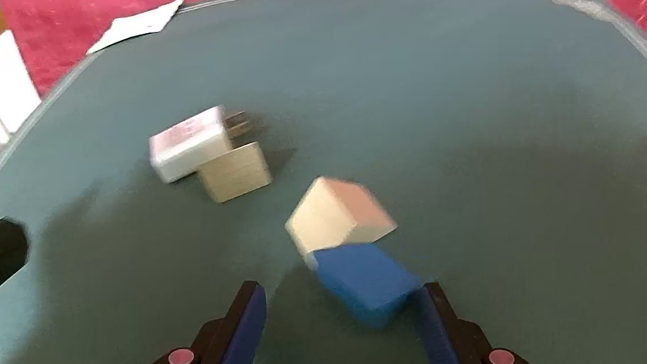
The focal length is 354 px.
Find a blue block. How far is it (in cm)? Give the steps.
Position in the image: (367, 282)
Edges: (329, 248), (401, 310)
Size in pixels = √((401 − 329)² + (310 − 248)²) = 95 px
True size ≈ 3.3 cm
Depth = focal length × true size / size in pixels = 354 × 3.3 / 95 = 12.3 cm
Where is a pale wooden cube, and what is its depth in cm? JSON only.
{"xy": [338, 219], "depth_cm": 13.0}
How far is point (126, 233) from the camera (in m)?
0.161
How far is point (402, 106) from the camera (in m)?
0.199
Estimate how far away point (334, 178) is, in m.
0.168
